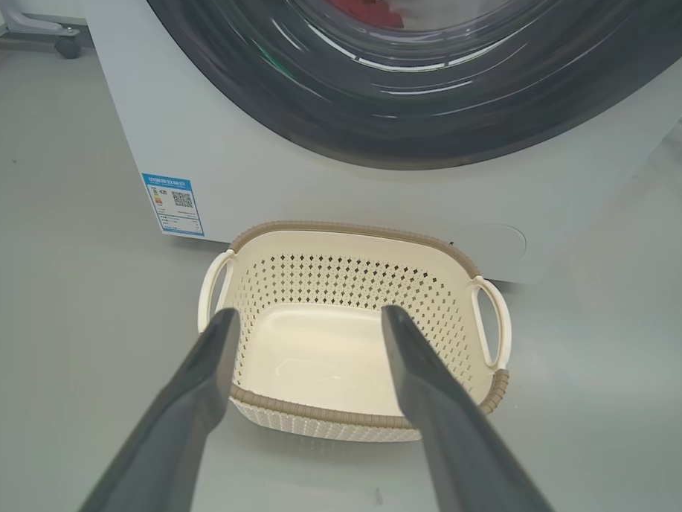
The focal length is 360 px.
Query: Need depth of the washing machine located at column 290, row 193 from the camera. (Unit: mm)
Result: 414
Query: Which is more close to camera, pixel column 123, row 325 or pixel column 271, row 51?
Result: pixel column 271, row 51
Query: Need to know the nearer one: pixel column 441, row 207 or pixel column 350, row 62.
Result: pixel column 350, row 62
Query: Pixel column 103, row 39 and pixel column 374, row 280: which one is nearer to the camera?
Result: pixel column 103, row 39
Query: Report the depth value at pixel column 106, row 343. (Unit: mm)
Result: 405
